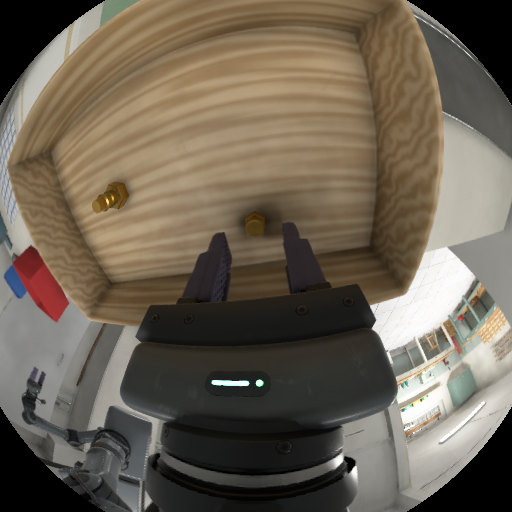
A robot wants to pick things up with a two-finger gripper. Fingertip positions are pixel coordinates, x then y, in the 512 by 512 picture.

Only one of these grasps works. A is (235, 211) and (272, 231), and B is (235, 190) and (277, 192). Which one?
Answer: A

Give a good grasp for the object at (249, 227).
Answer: [[235, 220], [274, 222]]

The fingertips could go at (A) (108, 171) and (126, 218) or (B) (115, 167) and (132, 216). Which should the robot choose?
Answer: A

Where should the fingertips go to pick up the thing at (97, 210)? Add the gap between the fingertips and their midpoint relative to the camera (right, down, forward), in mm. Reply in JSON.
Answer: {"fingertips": [[103, 173], [129, 215]], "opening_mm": 59, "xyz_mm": [-153, -67, 145]}

